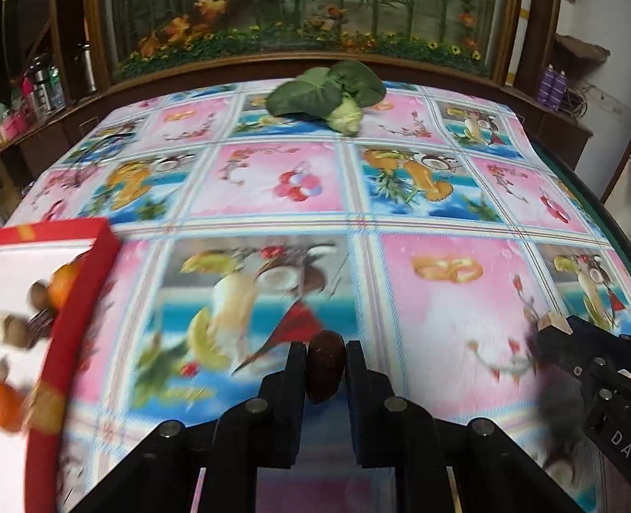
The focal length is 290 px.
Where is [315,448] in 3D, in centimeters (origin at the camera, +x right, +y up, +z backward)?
(-0.1, -8.2, -10.5)

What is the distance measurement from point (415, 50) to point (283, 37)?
1.772ft

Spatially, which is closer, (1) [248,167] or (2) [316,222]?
(2) [316,222]

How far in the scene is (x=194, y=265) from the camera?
174 millimetres

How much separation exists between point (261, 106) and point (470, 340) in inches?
14.77

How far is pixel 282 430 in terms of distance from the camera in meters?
0.070

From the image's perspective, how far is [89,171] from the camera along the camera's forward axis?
0.909ft

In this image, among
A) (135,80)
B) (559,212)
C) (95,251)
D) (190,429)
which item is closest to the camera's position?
(190,429)

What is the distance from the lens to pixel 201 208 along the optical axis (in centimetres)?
21.4

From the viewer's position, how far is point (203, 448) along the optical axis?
2.53 inches

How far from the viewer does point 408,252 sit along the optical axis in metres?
0.184

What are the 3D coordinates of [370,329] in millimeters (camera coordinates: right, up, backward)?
(29, -38, -146)

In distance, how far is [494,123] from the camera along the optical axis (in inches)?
14.35

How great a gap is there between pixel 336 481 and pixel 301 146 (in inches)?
11.08

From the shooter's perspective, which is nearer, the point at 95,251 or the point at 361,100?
the point at 95,251

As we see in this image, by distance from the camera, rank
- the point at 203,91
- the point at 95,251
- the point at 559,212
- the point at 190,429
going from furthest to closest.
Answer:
the point at 203,91 → the point at 559,212 → the point at 95,251 → the point at 190,429

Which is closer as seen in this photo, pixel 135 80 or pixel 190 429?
pixel 190 429

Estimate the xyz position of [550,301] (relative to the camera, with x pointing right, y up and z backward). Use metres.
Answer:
(0.171, -0.030, -0.157)

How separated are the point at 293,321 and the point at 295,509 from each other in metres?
0.095

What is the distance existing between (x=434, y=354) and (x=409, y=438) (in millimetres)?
83

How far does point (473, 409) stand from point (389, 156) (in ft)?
0.801

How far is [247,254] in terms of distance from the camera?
18.1 centimetres

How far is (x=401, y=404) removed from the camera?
7.5cm
